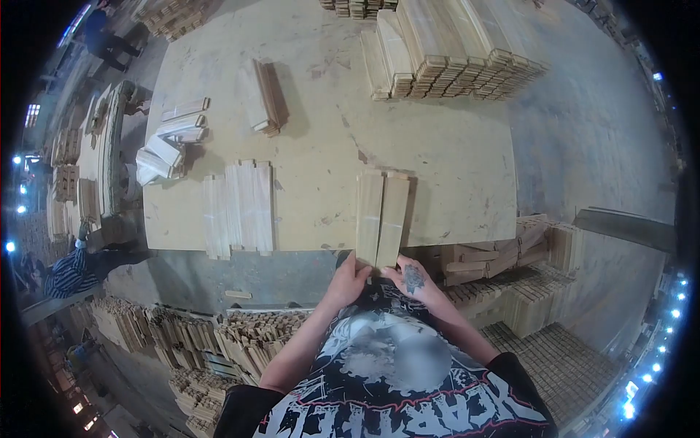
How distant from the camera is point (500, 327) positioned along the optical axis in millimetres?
1171

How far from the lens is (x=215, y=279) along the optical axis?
1.51m

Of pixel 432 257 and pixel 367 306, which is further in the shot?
pixel 432 257

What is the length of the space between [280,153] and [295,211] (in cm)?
15.6

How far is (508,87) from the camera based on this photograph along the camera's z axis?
380 millimetres

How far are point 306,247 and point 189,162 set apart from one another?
1.513 ft

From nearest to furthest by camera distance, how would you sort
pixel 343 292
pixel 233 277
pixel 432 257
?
pixel 343 292 < pixel 432 257 < pixel 233 277

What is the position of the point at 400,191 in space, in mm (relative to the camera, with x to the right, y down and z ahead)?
(115, -72, 491)

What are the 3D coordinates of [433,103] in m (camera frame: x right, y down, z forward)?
(0.221, -0.312, 0.495)

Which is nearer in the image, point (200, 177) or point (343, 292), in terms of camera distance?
point (343, 292)

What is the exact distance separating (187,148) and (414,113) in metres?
0.67

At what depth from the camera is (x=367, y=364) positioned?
275 mm

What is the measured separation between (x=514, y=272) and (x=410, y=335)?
4.576ft

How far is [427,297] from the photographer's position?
40.2 centimetres

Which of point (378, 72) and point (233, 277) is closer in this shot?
point (378, 72)

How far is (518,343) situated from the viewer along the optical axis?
942 millimetres

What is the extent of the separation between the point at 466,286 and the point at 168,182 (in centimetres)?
155.2

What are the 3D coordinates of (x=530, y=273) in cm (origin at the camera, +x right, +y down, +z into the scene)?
(123.0, 34.2, 112.2)

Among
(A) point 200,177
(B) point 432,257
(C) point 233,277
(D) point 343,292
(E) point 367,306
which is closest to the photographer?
(D) point 343,292

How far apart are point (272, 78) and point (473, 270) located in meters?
1.22

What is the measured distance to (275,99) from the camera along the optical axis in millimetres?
502

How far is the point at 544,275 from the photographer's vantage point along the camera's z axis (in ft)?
3.46

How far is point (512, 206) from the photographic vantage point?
1.683 ft
